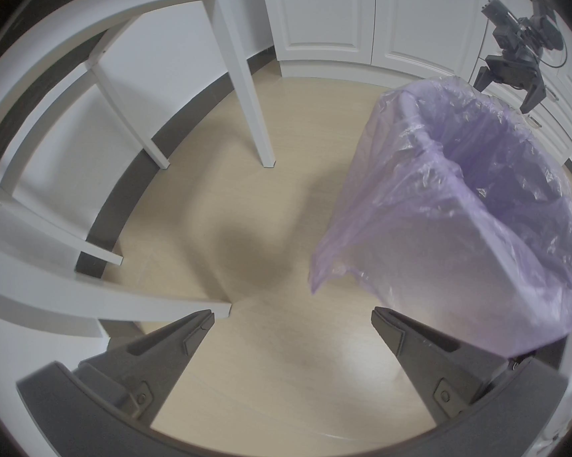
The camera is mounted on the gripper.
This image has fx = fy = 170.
farther target (point [226, 303], point [173, 214]): Point [173, 214].
farthest of point [374, 347] and point [333, 145]: Point [333, 145].
depth reading for point [204, 91]: 52.9 cm.
point [234, 151] depth value: 44.6 cm.
estimated depth of point [330, 150]: 39.7 cm.
